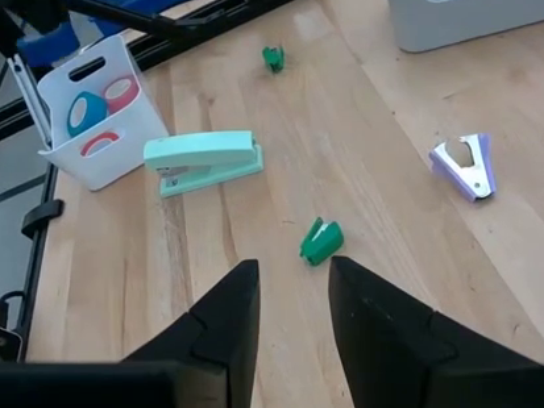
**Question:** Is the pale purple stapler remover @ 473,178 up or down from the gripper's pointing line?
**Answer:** Down

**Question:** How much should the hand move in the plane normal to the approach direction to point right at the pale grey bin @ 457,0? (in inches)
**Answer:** 7.3 in to the right / 3.7 in up

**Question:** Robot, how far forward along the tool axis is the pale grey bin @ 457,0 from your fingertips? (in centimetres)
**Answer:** Around 35.1 cm

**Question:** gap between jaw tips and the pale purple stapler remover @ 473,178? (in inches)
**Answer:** Around 11.0 in

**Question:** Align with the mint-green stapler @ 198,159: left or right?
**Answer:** Left

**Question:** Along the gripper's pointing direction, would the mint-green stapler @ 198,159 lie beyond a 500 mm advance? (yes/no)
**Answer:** No

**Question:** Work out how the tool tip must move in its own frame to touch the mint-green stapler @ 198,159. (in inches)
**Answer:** 2.5 in to the left / 2.2 in down / 12.6 in forward

